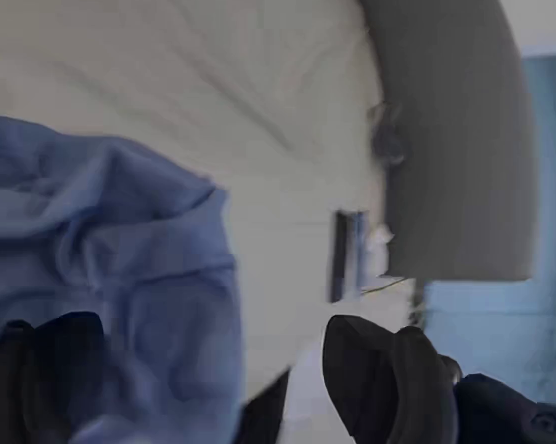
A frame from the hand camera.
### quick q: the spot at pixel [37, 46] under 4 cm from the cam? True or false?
false

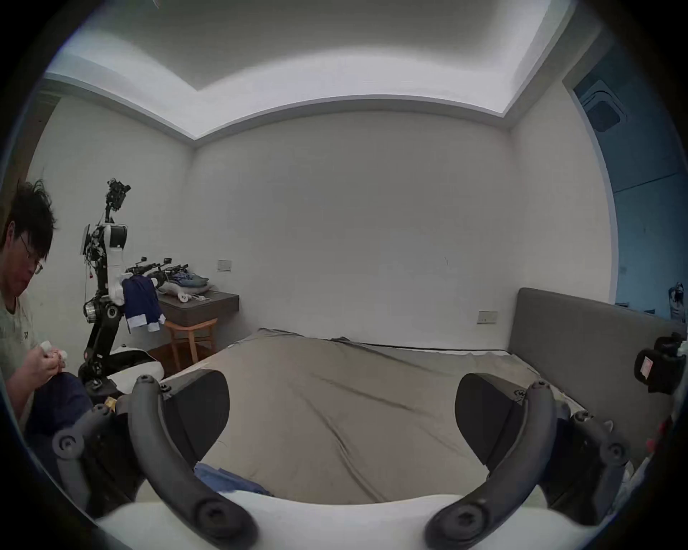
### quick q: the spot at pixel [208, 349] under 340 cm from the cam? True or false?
true

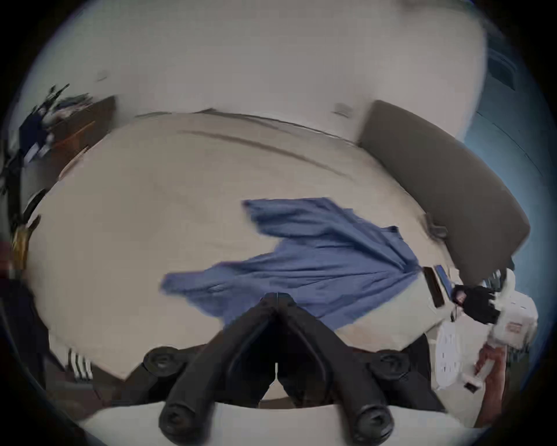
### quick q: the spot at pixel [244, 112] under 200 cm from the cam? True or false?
true

